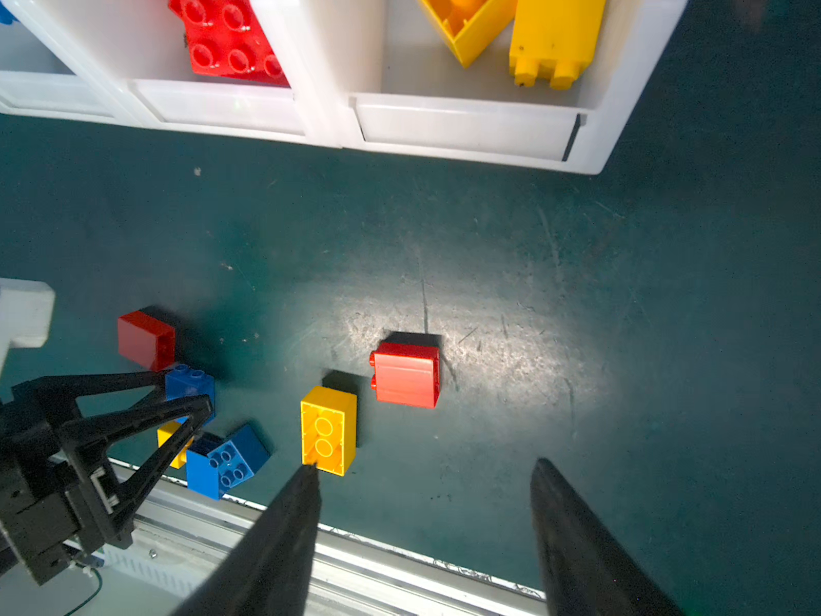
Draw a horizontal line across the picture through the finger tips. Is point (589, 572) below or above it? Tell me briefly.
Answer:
In the picture, point (589, 572) is below the finger tips.
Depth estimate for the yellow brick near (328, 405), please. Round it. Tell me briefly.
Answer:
The depth of the yellow brick near (328, 405) is 9 inches.
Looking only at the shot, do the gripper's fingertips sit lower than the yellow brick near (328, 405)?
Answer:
Yes.
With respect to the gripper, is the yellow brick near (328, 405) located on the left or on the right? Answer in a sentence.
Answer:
Horizontally, the yellow brick near (328, 405) is offset from the gripper to the left.
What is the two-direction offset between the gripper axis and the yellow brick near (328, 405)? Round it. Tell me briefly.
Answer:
Move the gripper 2 inches left and 3 inches down.
